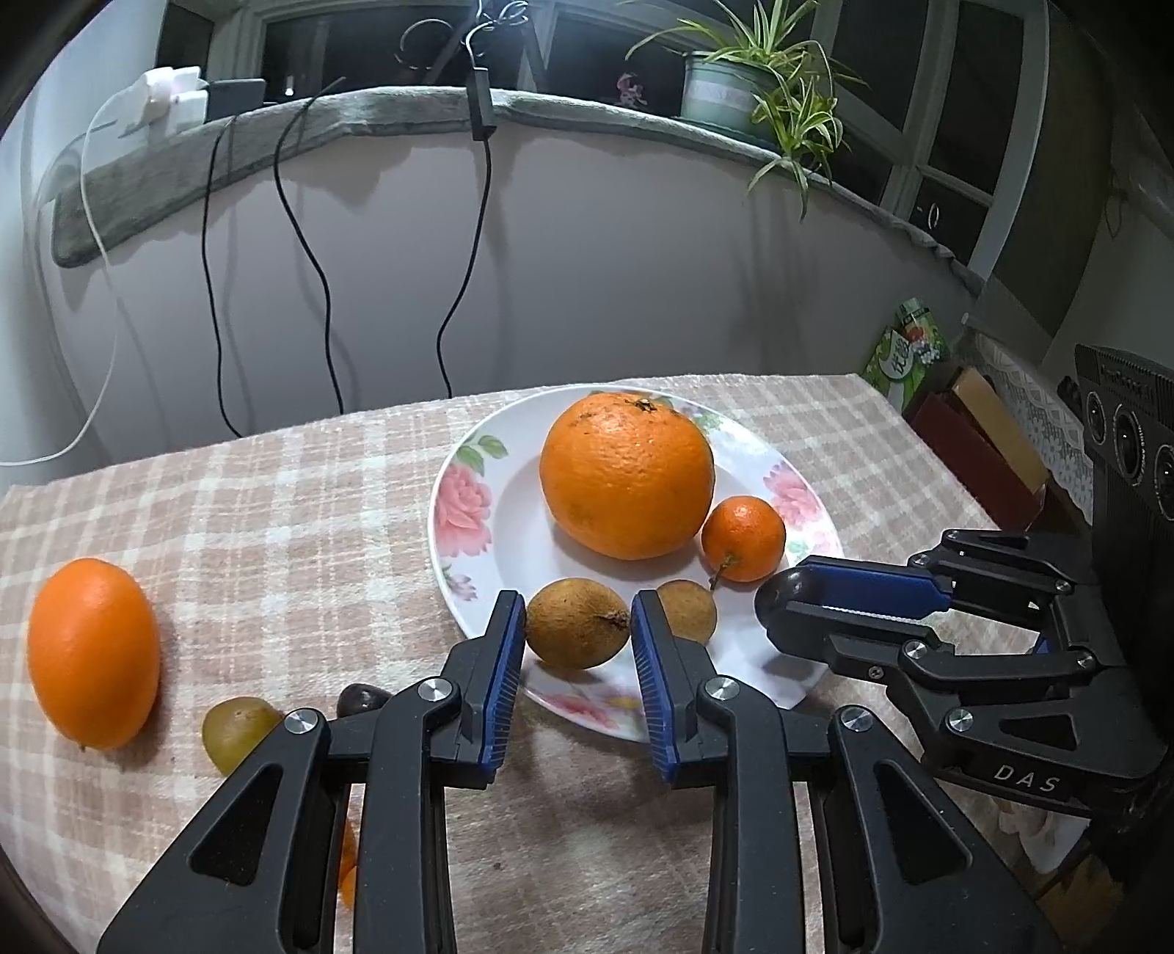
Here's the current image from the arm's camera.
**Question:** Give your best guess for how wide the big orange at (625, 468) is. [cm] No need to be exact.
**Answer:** 7 cm or so.

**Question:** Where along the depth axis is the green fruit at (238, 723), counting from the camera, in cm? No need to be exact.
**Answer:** Around 10 cm.

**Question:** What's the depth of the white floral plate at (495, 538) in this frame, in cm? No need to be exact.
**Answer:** I'd estimate 18 cm.

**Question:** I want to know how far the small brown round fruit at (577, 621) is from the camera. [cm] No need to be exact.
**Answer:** Its depth is about 12 cm.

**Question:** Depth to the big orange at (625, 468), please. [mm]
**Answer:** The depth is 160 mm.

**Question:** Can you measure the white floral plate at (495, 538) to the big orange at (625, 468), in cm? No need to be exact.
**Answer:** approx 6 cm

